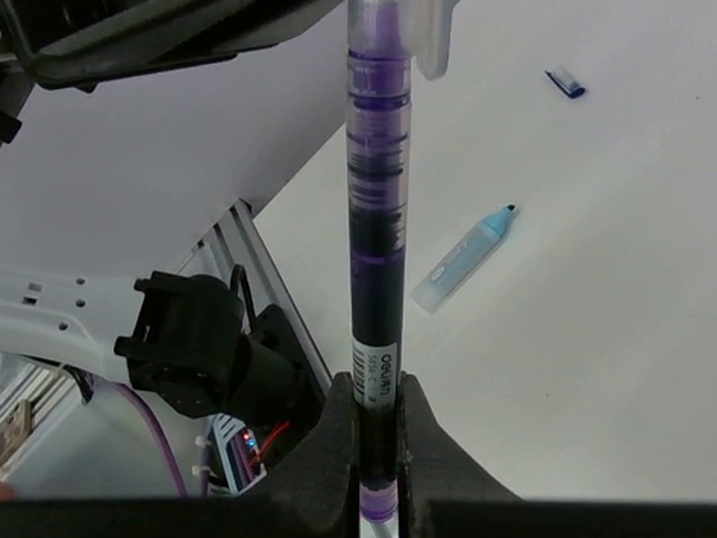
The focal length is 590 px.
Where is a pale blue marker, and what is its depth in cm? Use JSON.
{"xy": [466, 258], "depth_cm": 44.8}
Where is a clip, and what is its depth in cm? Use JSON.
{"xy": [431, 18], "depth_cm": 7.9}
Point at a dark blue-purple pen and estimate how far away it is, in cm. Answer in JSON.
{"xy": [375, 231], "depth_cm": 9.6}
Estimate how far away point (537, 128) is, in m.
0.475
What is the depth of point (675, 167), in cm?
38.4
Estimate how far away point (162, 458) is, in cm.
57.7
